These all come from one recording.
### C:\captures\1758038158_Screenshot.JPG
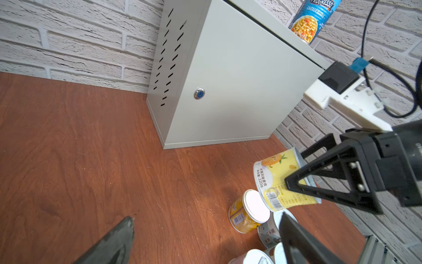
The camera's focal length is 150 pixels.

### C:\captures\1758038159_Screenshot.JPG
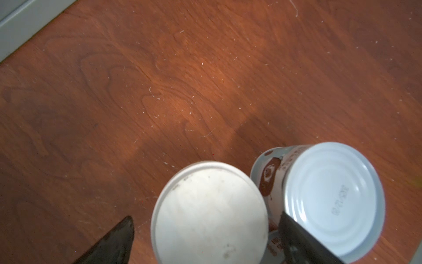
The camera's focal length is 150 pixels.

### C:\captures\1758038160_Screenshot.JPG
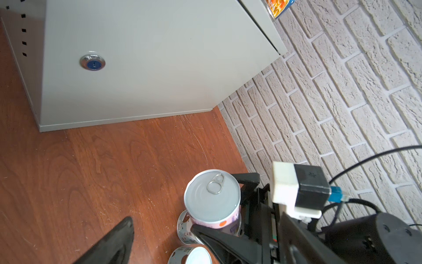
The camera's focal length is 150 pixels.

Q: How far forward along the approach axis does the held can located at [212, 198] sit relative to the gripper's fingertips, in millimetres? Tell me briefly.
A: 77 mm from the fingertips.
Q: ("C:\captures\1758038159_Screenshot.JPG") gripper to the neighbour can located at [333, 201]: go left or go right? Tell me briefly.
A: Looks like right.
